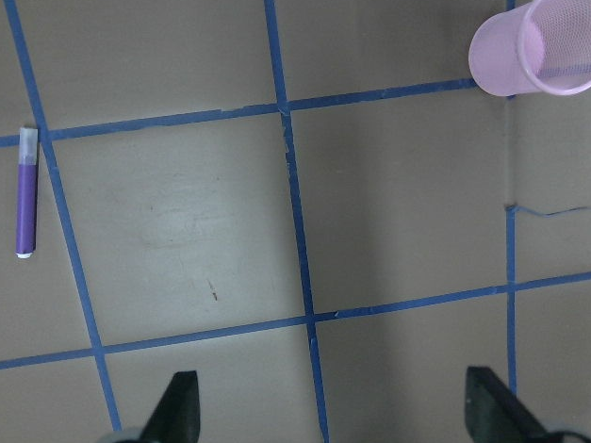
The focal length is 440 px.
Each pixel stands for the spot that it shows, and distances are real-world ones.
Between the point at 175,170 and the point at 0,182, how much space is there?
0.577 feet

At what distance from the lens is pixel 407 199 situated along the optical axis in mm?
482

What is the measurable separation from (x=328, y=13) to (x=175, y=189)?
23.5 cm

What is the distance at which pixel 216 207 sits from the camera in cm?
46.6

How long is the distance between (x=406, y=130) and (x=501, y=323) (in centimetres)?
26.4

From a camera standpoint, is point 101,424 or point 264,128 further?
point 101,424

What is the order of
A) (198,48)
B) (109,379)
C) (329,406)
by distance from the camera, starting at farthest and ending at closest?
(329,406) → (109,379) → (198,48)

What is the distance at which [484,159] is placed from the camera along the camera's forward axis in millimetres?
479

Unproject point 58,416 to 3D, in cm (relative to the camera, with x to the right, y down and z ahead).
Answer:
(-27.5, 22.6, 50.6)

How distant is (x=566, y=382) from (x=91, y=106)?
25.37 inches

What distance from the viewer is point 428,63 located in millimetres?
450

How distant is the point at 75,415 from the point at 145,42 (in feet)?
1.387

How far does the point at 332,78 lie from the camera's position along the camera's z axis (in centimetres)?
44.6

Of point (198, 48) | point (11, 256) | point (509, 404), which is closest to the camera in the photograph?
point (509, 404)

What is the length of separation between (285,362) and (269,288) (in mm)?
94

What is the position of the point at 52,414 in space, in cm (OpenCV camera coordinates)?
(-28.2, 22.4, 50.5)

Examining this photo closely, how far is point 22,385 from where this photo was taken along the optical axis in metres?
0.494

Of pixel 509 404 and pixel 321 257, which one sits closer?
pixel 509 404

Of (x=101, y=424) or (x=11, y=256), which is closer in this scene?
(x=11, y=256)

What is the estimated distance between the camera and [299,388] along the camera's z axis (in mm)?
525

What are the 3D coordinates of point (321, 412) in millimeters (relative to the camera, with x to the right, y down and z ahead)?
(32, 234, 535)

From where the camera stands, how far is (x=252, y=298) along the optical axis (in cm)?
49.3

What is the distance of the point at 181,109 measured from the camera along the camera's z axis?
44.1 cm
